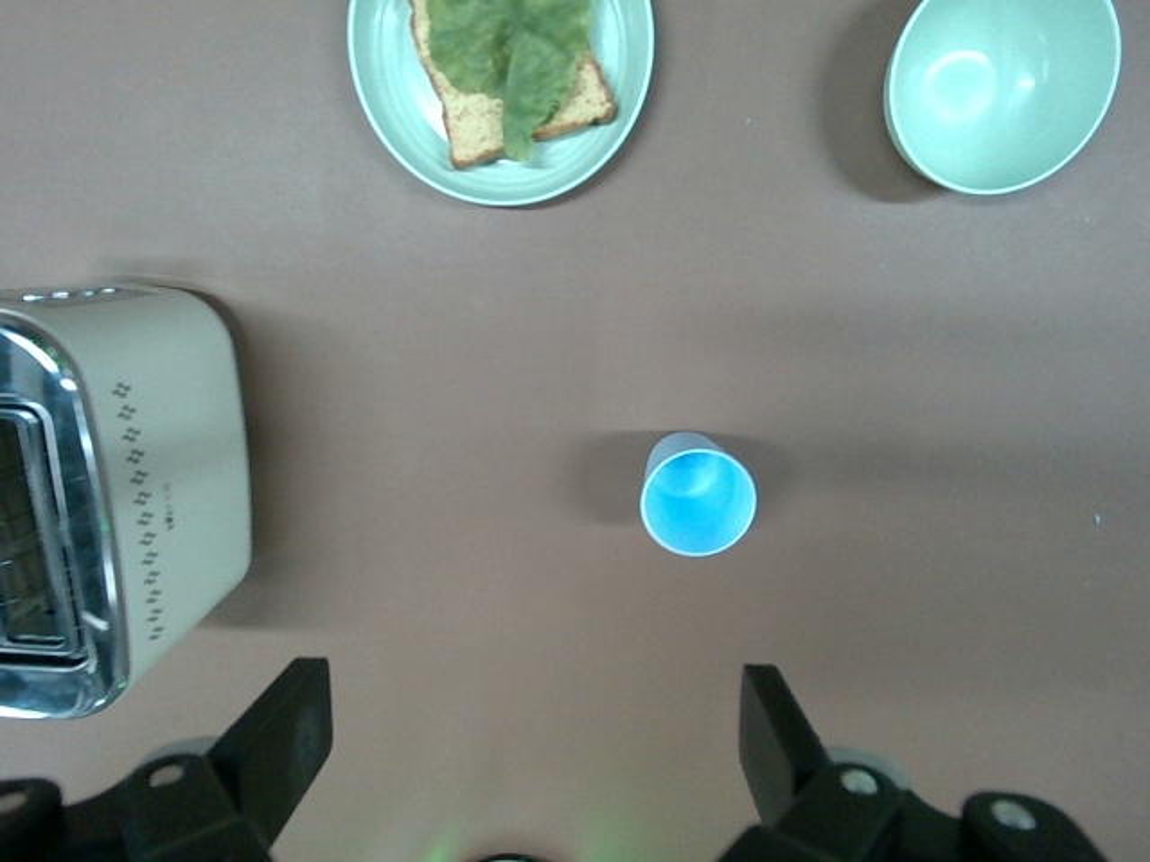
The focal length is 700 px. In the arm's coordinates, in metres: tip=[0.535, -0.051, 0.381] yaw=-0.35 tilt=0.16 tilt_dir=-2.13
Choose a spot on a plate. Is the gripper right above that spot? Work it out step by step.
Plate: pixel (398, 97)
Spot straight below the gripper: (583, 399)
Error right in the image ≈ -0.123 m
Error up in the image ≈ 0.215 m
Image right, in the arm's axes = (cos(yaw), sin(yaw)) = (cos(-0.35), sin(-0.35)) = (0.939, -0.343)
Image up, in the arm's axes = (-sin(yaw), cos(yaw)) = (0.343, 0.939)
Move = error right × image right + error up × image up = -0.123 × (0.939, -0.343) + 0.215 × (0.343, 0.939) = (-0.042, 0.244) m
Goal = tip + move = (0.535, -0.051) + (-0.042, 0.244) = (0.493, 0.193) m
Length of the move = √((-0.042)² + 0.244²) = 0.248 m
Lined up (within 0.02 m)? 0.248 ≥ 0.02, so no
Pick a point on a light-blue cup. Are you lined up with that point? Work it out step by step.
Light-blue cup: pixel (696, 501)
Spot straight below the gripper: (583, 399)
Error right in the image ≈ 0.086 m
Error up in the image ≈ -0.078 m
Image right, in the arm's axes = (cos(yaw), sin(yaw)) = (cos(-0.35), sin(-0.35)) = (0.939, -0.343)
Image up, in the arm's axes = (-sin(yaw), cos(yaw)) = (0.343, 0.939)
Move = error right × image right + error up × image up = 0.086 × (0.939, -0.343) + (-0.078) × (0.343, 0.939) = (0.054, -0.103) m
Goal = tip + move = (0.535, -0.051) + (0.054, -0.103) = (0.589, -0.154) m
Length of the move = √(0.054² + (-0.103)²) = 0.116 m
Lined up (within 0.02 m)? 0.116 ≥ 0.02, so no
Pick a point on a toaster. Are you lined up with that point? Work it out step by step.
Toaster: pixel (126, 494)
Spot straight below the gripper: (583, 399)
Error right in the image ≈ -0.262 m
Error up in the image ≈ -0.023 m
Image right, in the arm's axes = (cos(yaw), sin(yaw)) = (cos(-0.35), sin(-0.35)) = (0.939, -0.343)
Image up, in the arm's axes = (-sin(yaw), cos(yaw)) = (0.343, 0.939)
Move = error right × image right + error up × image up = -0.262 × (0.939, -0.343) + (-0.023) × (0.343, 0.939) = (-0.254, 0.068) m
Goal = tip + move = (0.535, -0.051) + (-0.254, 0.068) = (0.281, 0.017) m
Length of the move = √((-0.254)² + 0.068²) = 0.263 m
Lined up (within 0.02 m)? 0.263 ≥ 0.02, so no
